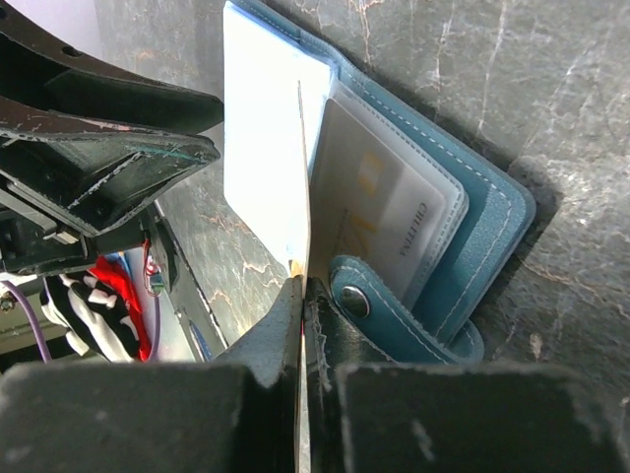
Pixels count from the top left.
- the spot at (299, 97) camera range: 138 mm
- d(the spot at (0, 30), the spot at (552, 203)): 235 mm
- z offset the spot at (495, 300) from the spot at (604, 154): 29 mm
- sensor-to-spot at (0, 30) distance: 191 mm
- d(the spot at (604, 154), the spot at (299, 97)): 88 mm
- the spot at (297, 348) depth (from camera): 86 mm
